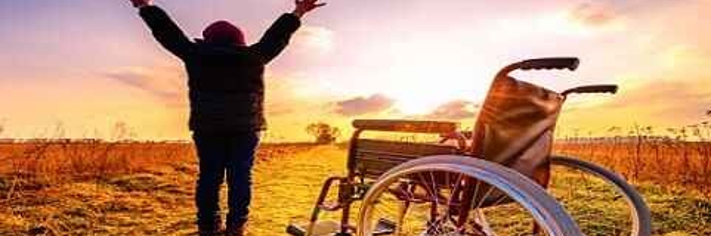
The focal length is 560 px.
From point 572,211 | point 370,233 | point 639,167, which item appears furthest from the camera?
point 639,167

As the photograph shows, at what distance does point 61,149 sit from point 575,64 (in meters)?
7.83

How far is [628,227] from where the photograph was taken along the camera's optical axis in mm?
4191

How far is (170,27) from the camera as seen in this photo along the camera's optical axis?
4.12 meters

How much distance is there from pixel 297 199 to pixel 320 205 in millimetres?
3218

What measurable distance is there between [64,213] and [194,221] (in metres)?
1.16

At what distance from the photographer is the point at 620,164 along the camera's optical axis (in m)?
7.95

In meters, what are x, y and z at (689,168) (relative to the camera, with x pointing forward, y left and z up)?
(6.45, -3.97, -0.61)

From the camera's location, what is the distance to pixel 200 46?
4156mm

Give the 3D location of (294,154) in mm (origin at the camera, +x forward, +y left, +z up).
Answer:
(22024, 2359, -1418)

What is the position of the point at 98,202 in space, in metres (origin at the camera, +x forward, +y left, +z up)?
(5.60, 2.51, -0.83)

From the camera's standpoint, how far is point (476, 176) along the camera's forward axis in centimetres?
212

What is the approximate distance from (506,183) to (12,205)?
5048 millimetres

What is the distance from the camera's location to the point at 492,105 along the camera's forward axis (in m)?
2.41

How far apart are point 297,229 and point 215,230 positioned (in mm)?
1120

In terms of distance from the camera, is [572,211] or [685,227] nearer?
[685,227]

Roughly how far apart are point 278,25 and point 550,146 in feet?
7.71

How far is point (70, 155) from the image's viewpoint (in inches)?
317

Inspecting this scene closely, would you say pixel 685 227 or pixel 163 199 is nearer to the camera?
pixel 685 227

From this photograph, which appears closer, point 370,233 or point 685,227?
point 370,233

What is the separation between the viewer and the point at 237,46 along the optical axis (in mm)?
4256

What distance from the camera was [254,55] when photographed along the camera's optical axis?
423cm

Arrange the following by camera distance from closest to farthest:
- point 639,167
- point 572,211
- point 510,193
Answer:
point 510,193
point 572,211
point 639,167
